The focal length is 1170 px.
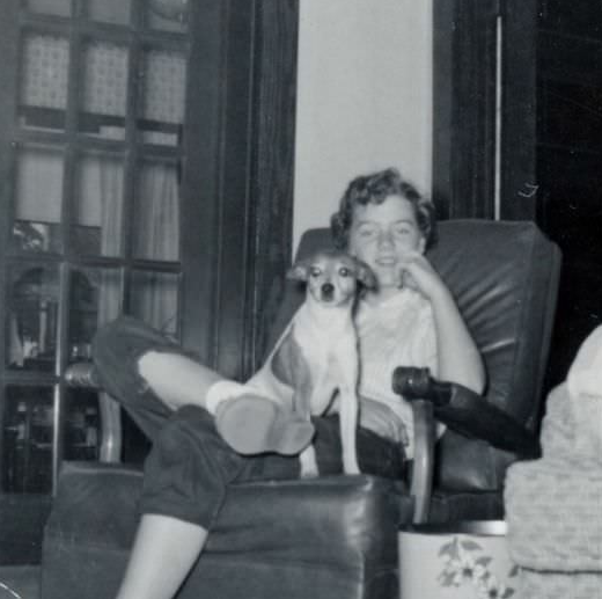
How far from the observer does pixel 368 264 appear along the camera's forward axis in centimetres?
258

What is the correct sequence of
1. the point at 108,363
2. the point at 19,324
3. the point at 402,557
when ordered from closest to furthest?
1. the point at 402,557
2. the point at 108,363
3. the point at 19,324

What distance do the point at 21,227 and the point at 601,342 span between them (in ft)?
8.69

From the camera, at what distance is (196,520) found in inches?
80.1

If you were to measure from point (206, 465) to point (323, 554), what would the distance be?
261mm

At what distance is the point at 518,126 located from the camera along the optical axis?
426 centimetres

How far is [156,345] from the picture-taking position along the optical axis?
227 centimetres

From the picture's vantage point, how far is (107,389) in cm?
240

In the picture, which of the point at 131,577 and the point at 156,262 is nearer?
the point at 131,577

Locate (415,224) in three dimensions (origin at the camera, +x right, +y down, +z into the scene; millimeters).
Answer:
(256, -169, 2637)

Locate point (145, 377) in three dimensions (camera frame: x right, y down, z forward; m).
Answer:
(-0.30, 0.15, 2.25)

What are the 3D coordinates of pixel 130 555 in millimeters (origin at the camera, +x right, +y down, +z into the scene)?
(-319, 479, 2193)

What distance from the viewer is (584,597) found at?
1424 mm

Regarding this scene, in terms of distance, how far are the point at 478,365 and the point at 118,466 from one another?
0.76 metres

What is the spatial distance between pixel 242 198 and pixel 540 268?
176 cm

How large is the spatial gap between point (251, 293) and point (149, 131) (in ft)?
2.17

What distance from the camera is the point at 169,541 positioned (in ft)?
6.58

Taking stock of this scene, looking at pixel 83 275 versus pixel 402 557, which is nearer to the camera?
pixel 402 557

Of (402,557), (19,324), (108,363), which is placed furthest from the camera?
(19,324)

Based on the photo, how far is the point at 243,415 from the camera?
80.3 inches

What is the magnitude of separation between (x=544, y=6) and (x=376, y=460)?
8.72 ft

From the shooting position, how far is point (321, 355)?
7.83 feet

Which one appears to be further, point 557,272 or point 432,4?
point 432,4
